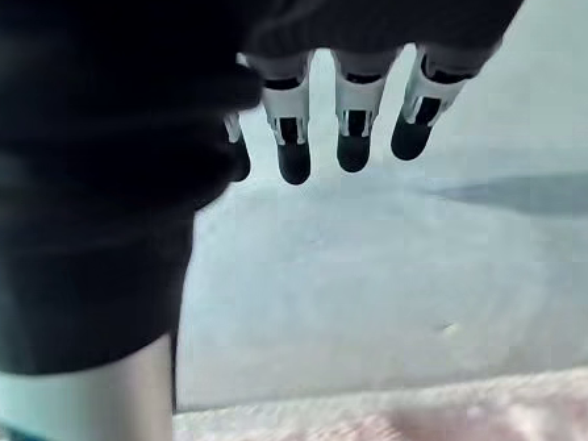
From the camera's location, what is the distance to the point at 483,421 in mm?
178

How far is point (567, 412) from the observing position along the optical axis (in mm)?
177

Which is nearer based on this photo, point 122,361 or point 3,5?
point 3,5

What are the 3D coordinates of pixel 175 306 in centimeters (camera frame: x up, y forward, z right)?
(-1.4, 6.4, -1.9)

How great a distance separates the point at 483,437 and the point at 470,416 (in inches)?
0.45

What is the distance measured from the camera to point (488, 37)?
0.08 metres

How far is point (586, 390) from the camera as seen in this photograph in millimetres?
178

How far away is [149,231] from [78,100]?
0.69 inches

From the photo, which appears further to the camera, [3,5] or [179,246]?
[179,246]

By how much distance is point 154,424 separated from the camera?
0.07m

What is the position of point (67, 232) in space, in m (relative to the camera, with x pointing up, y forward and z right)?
(-0.002, 0.049, -0.027)

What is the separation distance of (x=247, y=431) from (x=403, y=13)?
18.4cm

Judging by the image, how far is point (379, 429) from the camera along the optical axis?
181mm

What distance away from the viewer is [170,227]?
0.06m

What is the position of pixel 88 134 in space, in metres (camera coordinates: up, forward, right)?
(0.009, 0.046, -0.023)

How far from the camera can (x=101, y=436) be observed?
61 mm

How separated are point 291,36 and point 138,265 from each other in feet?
0.15

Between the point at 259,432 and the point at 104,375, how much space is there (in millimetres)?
151

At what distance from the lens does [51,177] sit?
0.05 metres
